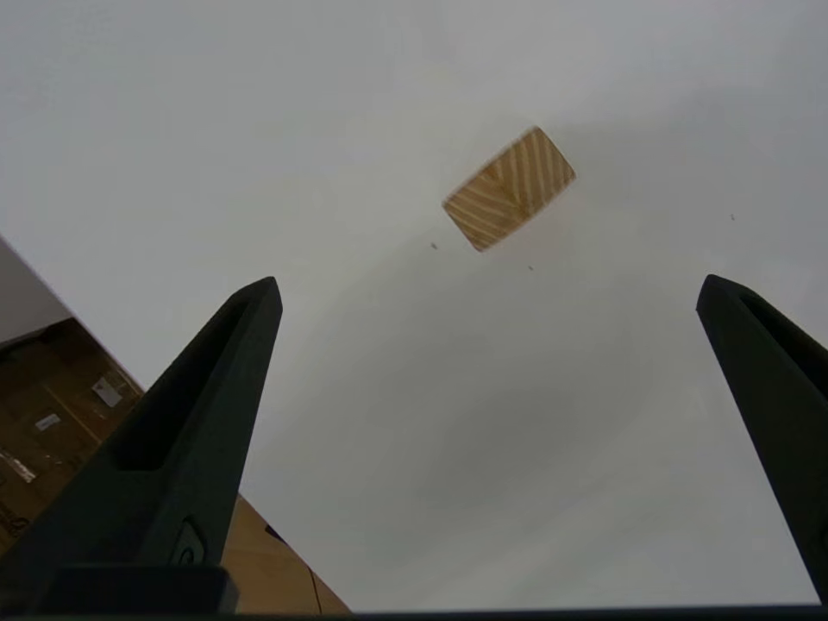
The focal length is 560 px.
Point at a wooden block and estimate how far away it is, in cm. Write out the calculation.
Pixel: (527, 175)
Edge pixels: (461, 229), (558, 150)
Apparent size = sqrt((558 - 461)^2 + (229 - 150)^2) = 125 px
Actual size: about 4.8 cm
Depth = focal length * actual size / apparent size = 560 * 4.8 / 125 = 21.5 cm
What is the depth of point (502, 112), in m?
0.212
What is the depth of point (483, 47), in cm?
20.7
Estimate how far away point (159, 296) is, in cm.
24.2
